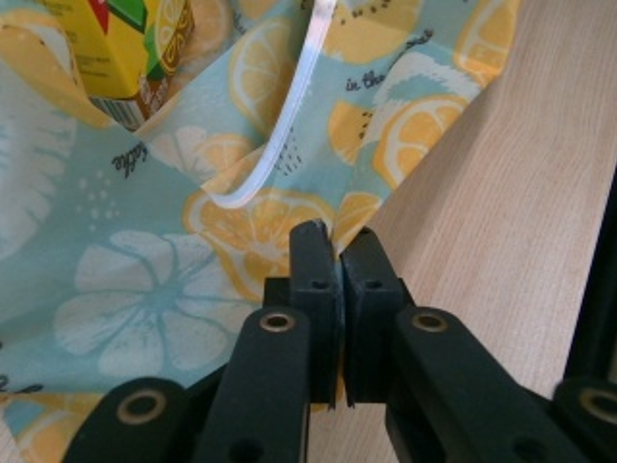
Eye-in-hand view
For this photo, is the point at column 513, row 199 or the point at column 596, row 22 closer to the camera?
I'd say the point at column 513, row 199.
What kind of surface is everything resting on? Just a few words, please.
A light wood-grain surface
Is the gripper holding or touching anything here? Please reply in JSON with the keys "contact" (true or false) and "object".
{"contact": true, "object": "light blue fabric with a citrus and flower print"}
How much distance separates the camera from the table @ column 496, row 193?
It's about 17.8 centimetres away.
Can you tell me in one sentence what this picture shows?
A black robotic gripper pinches a light blue fabric item printed with citrus slices and white flowers, with a yellow carton at the top left and a light wood-grain surface beneath.
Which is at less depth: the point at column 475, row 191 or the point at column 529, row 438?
The point at column 529, row 438 is nearer.
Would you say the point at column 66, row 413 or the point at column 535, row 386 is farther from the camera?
the point at column 535, row 386
